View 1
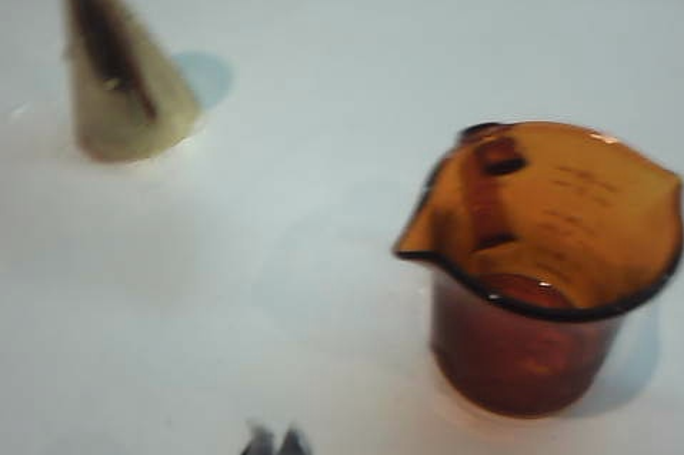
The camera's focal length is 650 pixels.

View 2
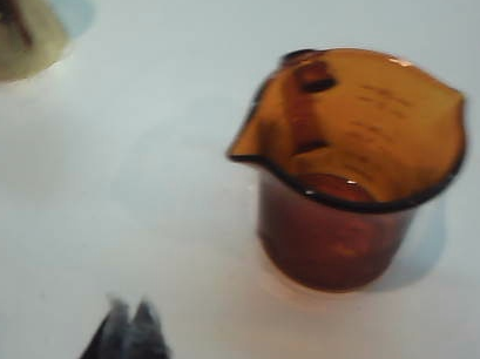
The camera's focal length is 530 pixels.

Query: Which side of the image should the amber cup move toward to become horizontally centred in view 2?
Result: Left
